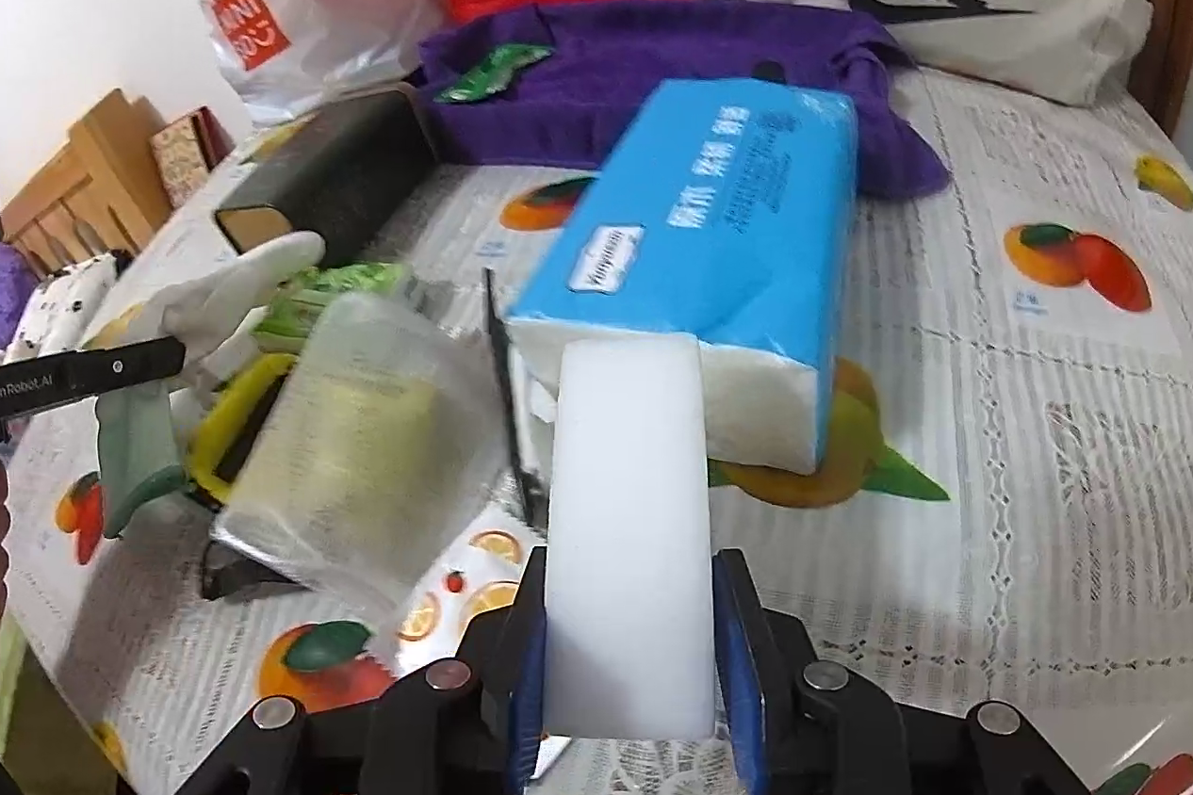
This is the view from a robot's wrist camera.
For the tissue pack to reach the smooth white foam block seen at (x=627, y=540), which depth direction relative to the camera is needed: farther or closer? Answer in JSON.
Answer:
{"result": "closer"}
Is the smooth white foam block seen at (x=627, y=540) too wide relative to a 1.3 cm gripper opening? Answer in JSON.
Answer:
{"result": true}
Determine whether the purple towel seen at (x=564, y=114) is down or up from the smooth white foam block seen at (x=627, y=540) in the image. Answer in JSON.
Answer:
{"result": "up"}
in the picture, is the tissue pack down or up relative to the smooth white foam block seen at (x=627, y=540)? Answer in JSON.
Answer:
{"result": "up"}
